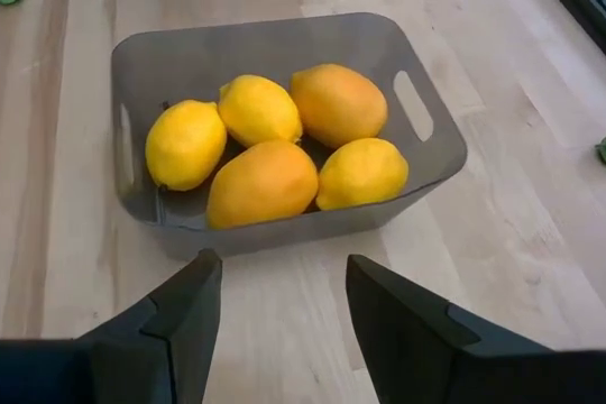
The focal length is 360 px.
Q: How far away from the viewer does the yellow lemon @ 366,168 sit, in cm?
A: The yellow lemon @ 366,168 sits about 22.8 centimetres away.
Q: Can you confirm the jaws are lined up with the yellow lemon @ 366,168 to within 3 centimetres?
A: No
